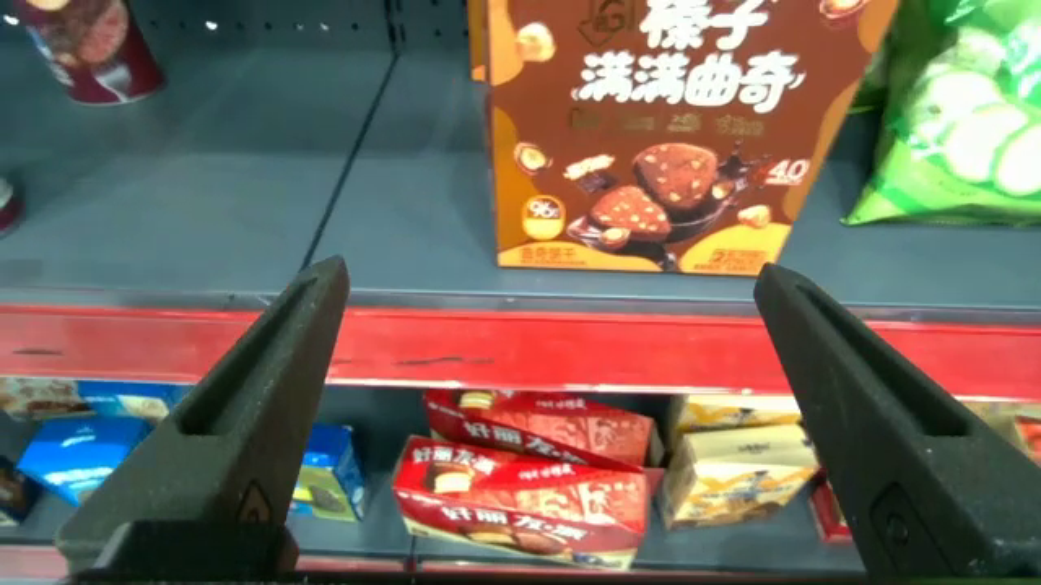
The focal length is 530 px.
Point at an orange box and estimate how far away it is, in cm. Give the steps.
Position in the image: (667, 121)
Endpoints: (492, 138), (836, 138)
Apparent size = 836 - 492 = 344 px
Actual size: about 14.5 cm
Depth = focal length * actual size / apparent size = 530 * 14.5 / 344 = 22.3 cm
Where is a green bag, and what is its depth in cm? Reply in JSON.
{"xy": [960, 112], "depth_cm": 27.2}
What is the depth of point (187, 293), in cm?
26.5
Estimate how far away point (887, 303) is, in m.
0.266
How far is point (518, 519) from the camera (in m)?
0.527
